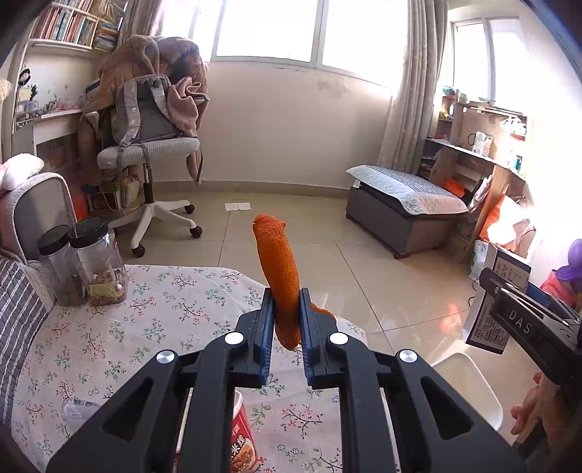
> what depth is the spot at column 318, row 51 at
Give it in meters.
The camera is 1.251 m from the spot at column 318, row 51.
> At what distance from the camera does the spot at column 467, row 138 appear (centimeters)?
It's about 128.8 cm away.
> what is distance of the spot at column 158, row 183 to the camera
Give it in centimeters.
Approximately 161.6 cm.
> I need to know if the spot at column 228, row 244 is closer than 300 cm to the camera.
yes
